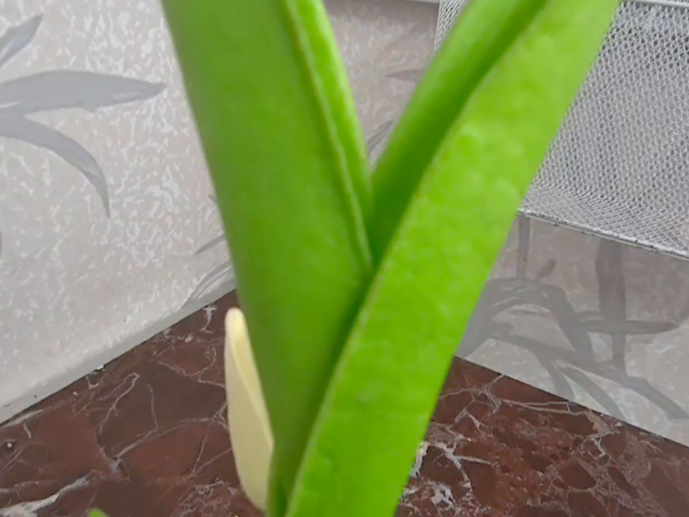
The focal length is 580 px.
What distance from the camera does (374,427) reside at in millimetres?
71

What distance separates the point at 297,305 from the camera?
0.071 metres

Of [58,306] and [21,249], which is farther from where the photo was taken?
[58,306]

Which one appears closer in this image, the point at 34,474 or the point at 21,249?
the point at 34,474

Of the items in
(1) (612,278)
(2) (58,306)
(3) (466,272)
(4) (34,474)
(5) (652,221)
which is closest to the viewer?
(3) (466,272)

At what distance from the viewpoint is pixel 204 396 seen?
57.9 centimetres

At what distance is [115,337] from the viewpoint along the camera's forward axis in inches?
26.53

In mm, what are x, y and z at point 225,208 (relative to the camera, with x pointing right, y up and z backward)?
(-15, 5, -72)

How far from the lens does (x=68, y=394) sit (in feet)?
1.832

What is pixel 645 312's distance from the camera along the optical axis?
644 millimetres

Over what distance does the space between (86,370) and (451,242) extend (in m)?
0.634

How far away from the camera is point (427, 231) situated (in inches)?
2.64

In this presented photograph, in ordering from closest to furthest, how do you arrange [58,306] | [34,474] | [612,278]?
1. [34,474]
2. [58,306]
3. [612,278]

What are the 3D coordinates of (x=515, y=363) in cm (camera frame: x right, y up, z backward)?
(21.5, -12.7, -73.6)

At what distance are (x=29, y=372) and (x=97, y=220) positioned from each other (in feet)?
0.536

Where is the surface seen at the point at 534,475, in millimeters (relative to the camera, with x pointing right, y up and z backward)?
(177, -191, -534)

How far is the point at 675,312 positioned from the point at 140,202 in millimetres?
598

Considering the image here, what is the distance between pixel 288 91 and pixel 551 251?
2.156 feet

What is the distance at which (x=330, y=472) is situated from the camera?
0.072 metres

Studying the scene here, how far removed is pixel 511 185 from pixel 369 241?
0.057ft

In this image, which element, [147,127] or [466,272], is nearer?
[466,272]

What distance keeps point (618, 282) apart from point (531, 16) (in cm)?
65.0

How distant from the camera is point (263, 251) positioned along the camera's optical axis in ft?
0.231
